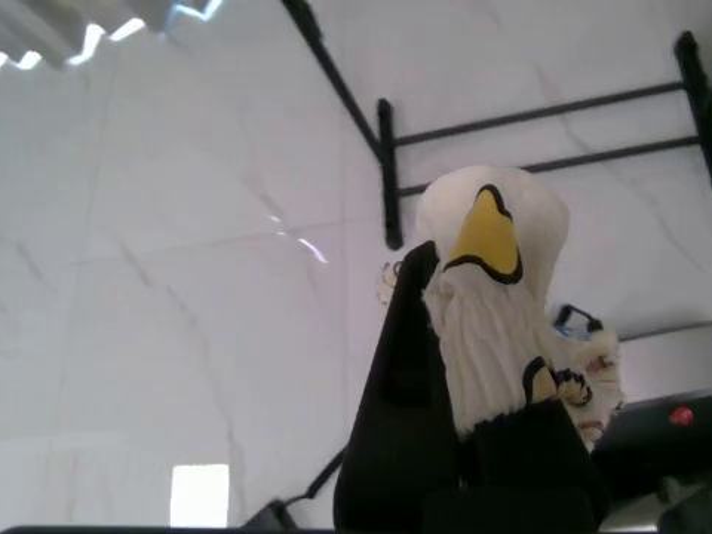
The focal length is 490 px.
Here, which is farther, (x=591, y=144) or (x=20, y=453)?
(x=20, y=453)

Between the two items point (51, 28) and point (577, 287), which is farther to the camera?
point (51, 28)

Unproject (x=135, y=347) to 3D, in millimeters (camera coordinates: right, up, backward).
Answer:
(-542, -202, -1240)

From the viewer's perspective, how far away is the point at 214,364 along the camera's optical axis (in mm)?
1161

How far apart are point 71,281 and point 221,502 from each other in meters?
0.746

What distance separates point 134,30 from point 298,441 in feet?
4.645

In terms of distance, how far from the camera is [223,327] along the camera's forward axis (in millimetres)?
1186

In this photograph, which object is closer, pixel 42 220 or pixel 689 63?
pixel 689 63

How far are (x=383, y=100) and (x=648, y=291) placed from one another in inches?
29.96

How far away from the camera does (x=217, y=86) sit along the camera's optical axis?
1.437 m

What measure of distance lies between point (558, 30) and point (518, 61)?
5.02 inches

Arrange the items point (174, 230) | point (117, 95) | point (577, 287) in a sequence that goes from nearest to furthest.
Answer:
point (577, 287), point (174, 230), point (117, 95)

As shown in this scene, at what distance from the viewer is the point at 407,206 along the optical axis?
3.719ft

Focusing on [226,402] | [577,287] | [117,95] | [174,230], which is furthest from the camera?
[117,95]

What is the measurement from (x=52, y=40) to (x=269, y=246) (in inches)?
41.99

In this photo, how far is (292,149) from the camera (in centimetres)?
128.9

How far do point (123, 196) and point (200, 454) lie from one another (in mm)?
763

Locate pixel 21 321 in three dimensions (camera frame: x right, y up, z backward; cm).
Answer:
(-90.2, -14.8, -137.7)

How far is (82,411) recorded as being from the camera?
1223 mm

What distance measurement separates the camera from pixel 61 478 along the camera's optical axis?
1173mm

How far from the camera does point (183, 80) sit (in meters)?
1.487

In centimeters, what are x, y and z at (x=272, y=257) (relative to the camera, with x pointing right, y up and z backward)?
(-20.1, 2.3, -120.7)

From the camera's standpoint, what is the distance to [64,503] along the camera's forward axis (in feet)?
3.770
